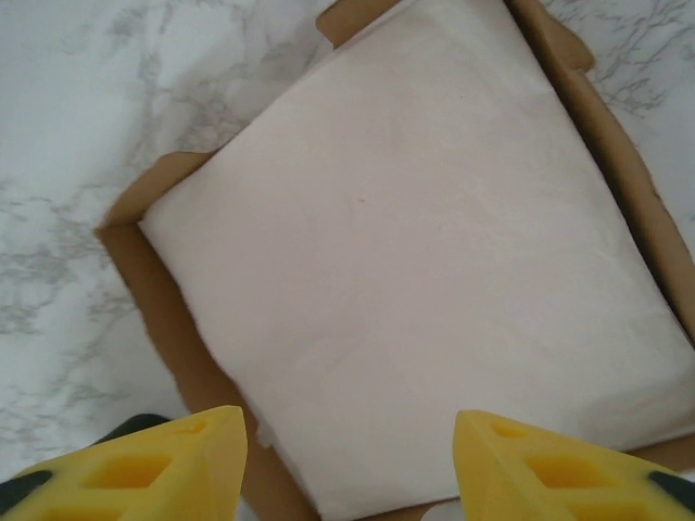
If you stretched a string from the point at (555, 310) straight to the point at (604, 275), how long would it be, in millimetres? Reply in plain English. The Euclidean distance from the point at (555, 310) to the point at (604, 275) measures 23mm.
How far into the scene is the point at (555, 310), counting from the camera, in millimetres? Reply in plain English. The point at (555, 310) is at a depth of 174mm.
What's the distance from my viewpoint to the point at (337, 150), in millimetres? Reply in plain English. The distance between the lens and the point at (337, 150) is 182mm.
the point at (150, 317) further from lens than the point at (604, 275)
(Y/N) Y
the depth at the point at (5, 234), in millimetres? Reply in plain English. From the lens, the point at (5, 234) is about 305mm away.
